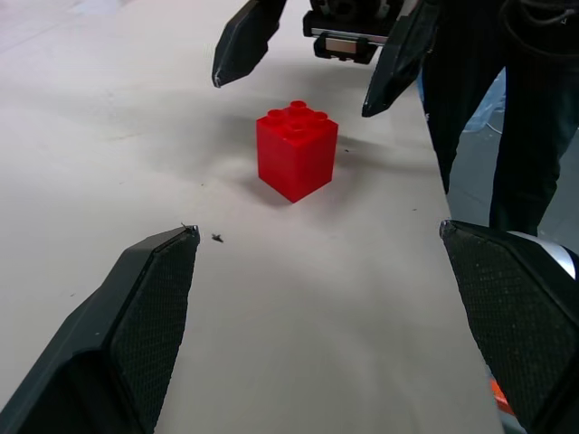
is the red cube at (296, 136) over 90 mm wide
No.
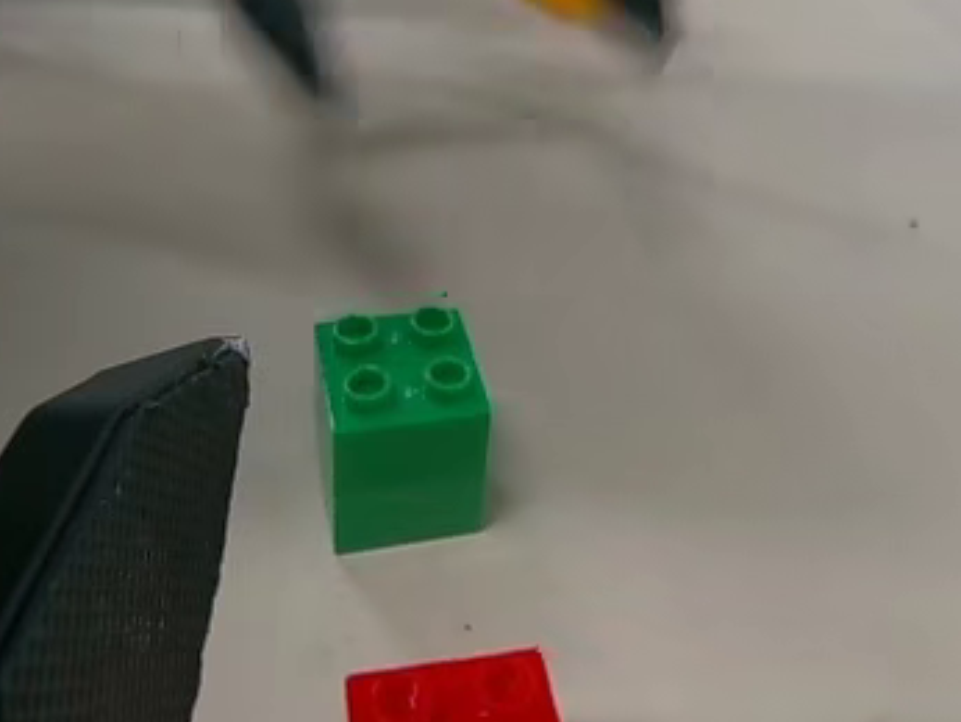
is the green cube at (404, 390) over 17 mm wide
Yes.
